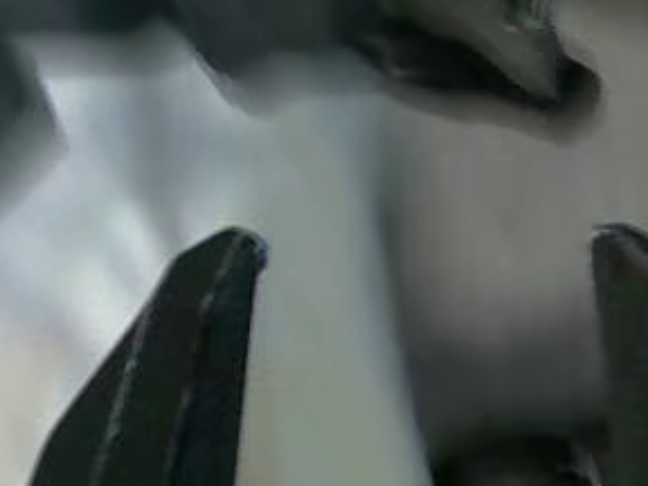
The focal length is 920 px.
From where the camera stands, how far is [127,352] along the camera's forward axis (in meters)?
0.085

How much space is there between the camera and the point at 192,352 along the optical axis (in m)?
0.084

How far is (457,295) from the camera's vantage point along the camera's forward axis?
2.624 ft

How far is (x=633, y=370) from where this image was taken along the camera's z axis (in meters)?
0.099

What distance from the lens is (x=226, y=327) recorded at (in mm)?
96

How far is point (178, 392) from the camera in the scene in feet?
0.263

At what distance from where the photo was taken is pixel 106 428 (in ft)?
0.254

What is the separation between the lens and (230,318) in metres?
0.097
